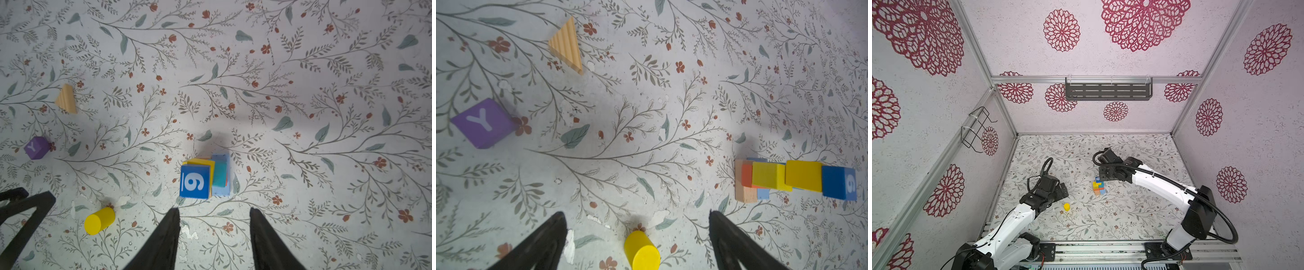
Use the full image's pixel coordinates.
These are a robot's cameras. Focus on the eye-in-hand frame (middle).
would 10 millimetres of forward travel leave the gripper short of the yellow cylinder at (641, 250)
yes
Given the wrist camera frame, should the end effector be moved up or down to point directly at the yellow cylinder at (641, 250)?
Move the hand down.
